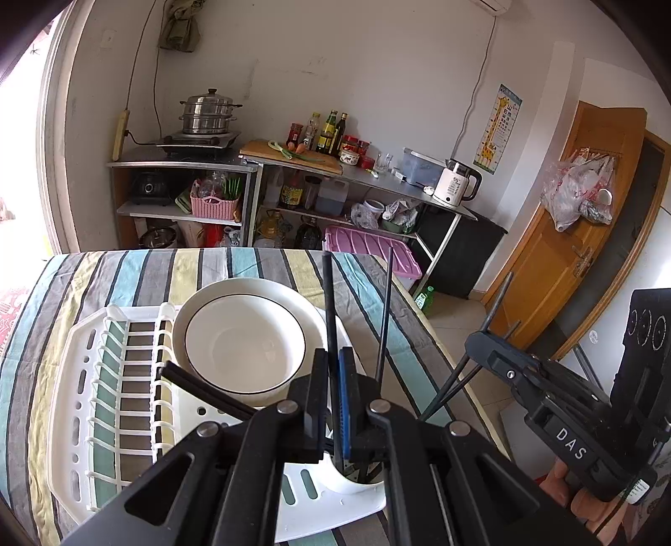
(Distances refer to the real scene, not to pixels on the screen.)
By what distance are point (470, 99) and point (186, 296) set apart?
181.4 cm

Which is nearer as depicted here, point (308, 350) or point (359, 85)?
point (308, 350)

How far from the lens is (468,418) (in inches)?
11.85

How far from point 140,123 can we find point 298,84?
0.855 meters

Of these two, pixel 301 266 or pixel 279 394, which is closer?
pixel 279 394

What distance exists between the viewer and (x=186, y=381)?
3.62 inches

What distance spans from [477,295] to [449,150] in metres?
1.219

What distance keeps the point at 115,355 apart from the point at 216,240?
119.4cm

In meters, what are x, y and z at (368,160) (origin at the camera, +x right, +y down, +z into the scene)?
(0.203, -0.699, 1.271)

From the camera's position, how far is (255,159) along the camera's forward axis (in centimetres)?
90.3

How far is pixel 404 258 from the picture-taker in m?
1.435

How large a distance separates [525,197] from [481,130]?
1.888 ft

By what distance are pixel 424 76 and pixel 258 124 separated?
1001 millimetres

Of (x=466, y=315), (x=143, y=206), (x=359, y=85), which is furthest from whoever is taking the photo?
(x=466, y=315)

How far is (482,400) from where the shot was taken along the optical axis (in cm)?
117.5

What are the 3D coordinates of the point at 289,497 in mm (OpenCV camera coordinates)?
(-38, 194, 180)

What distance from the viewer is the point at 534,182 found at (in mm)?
1286

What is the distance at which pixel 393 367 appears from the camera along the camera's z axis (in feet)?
1.141

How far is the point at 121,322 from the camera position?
250mm

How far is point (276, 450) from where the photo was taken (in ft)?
0.202

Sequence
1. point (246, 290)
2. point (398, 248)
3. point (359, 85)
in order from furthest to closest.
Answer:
point (398, 248)
point (359, 85)
point (246, 290)

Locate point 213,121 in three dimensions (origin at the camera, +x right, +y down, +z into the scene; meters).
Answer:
(-0.522, -0.739, 0.877)
